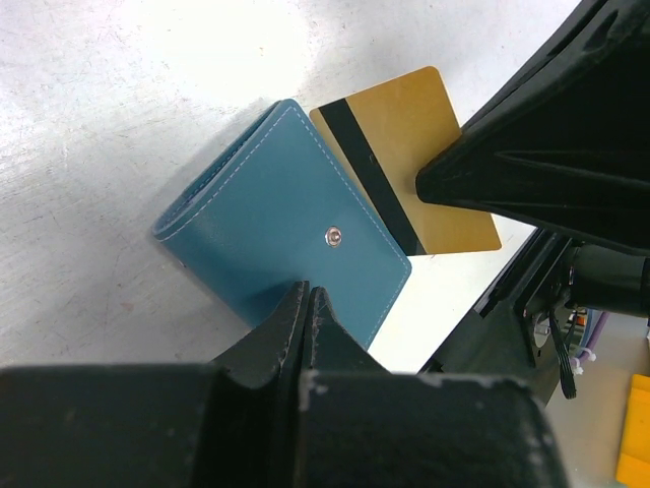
> depth check: the spot at pixel 56,235 vs the spot at pixel 271,254, which is farther
[A] the spot at pixel 271,254
[B] the spot at pixel 56,235
A
> Depth reading at the spot at pixel 519,224?
[A] 31.0 cm
[B] 68.1 cm
A
> How much distance separates the camera from the spot at pixel 30,32?
[A] 79.9 cm
[B] 41.6 cm
[C] 21.7 cm
[D] 11.3 cm
D
> Which of these two is further from the camera: the spot at pixel 579,84, the spot at pixel 529,267?
[A] the spot at pixel 579,84
[B] the spot at pixel 529,267
B
> From where this photo was taken, how far away is the spot at pixel 637,333?
[A] 137.1 cm
[B] 88.4 cm
[C] 57.0 cm
[D] 36.8 cm
C
> dist the spot at pixel 271,254 to the spot at pixel 30,32?
[A] 17.9 cm
[B] 9.7 cm
B
> Please give distance of the spot at pixel 519,224 from the spot at pixel 637,333.
[A] 42.3 cm
[B] 28.5 cm
A
